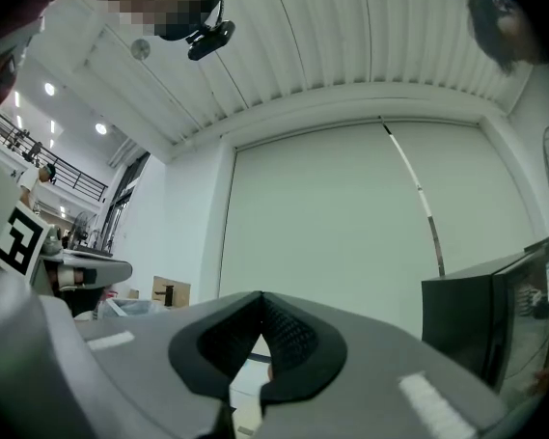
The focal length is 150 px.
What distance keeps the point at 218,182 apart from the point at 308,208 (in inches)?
35.16

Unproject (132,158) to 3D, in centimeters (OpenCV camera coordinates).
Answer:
(-546.7, -242.2, 397.8)

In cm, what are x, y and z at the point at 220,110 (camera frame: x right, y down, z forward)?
(-65.1, -136.8, 150.3)

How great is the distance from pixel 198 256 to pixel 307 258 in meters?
0.85

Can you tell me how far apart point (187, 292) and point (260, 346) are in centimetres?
68.6

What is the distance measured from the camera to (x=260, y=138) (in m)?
1.60

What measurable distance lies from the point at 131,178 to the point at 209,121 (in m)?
4.74

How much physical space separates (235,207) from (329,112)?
1.38 metres

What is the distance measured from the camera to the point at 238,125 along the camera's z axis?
60.05 inches

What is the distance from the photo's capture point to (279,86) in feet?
4.15

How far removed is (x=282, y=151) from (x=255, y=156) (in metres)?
0.32

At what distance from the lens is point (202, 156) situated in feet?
5.31

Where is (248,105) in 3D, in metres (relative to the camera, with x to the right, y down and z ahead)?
(-0.289, -1.362, 1.470)

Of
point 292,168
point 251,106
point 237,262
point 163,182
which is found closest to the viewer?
point 237,262

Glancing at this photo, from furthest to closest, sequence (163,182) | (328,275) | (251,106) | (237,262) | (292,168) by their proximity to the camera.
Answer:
(163,182) > (251,106) > (292,168) > (237,262) > (328,275)

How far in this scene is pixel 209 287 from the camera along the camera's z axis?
3.480 feet

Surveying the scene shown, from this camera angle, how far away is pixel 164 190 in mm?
1673

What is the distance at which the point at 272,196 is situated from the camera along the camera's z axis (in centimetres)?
129.4

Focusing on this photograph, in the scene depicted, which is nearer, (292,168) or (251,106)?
(292,168)

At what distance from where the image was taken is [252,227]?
1248 mm

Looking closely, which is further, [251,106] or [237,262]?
[251,106]

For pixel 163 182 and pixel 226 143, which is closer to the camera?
pixel 226 143

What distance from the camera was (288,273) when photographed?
1013mm
